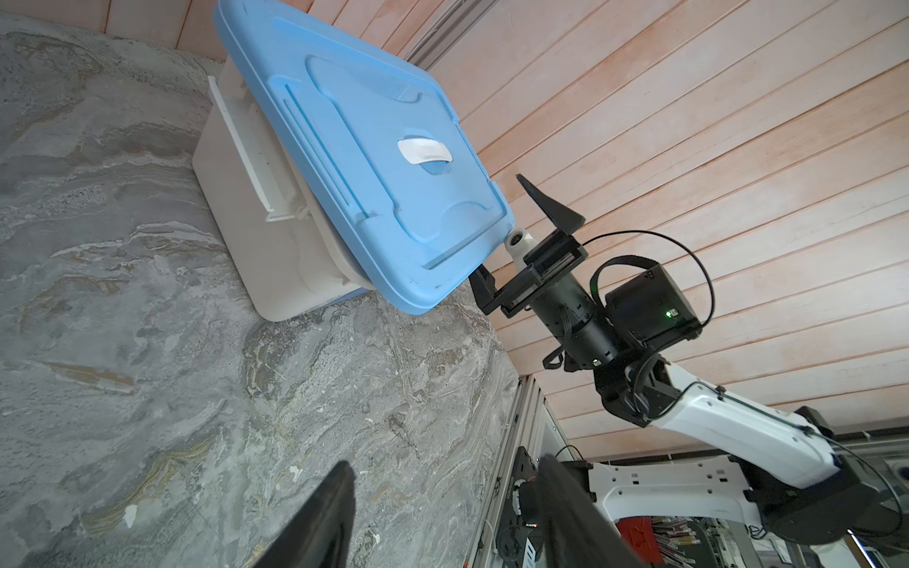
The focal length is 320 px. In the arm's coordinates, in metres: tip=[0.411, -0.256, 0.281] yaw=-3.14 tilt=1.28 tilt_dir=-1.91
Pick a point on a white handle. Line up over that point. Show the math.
White handle: pixel (421, 150)
Where the gripper would land: (170, 528)
Error right in the image ≈ 0.033 m
Error up in the image ≈ 0.281 m
Image right, in the arm's axes = (cos(yaw), sin(yaw)) = (cos(-3.14), sin(-3.14)) = (-1.000, -0.002)
Image up, in the arm's axes = (-sin(yaw), cos(yaw)) = (0.002, -1.000)
Move = error right * image right + error up * image up = 0.033 * (-1.000, -0.002) + 0.281 * (0.002, -1.000) = (-0.032, -0.281) m
Target = tip + move = (0.411, -0.256) + (-0.032, -0.281) = (0.379, -0.537) m
Distance to move = sqrt((-0.032)^2 + (-0.281)^2) = 0.283 m
Lined up already (within 0.02 m)? 0.283 >= 0.02, so no
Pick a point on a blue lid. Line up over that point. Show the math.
Blue lid: pixel (361, 115)
Where the gripper would land: (170, 528)
Error right in the image ≈ -0.031 m, after correcting for the viewing angle (in raw pixels, the point is right of the landing spot)
Error up in the image ≈ 0.258 m
Image right, in the arm's axes = (cos(yaw), sin(yaw)) = (cos(-3.14), sin(-3.14)) = (-1.000, -0.002)
Image up, in the arm's axes = (-sin(yaw), cos(yaw)) = (0.002, -1.000)
Move = error right * image right + error up * image up = -0.031 * (-1.000, -0.002) + 0.258 * (0.002, -1.000) = (0.032, -0.258) m
Target = tip + move = (0.411, -0.256) + (0.032, -0.258) = (0.443, -0.514) m
Distance to move = sqrt(0.032^2 + (-0.258)^2) = 0.260 m
Lined up already (within 0.02 m)? 0.260 >= 0.02, so no
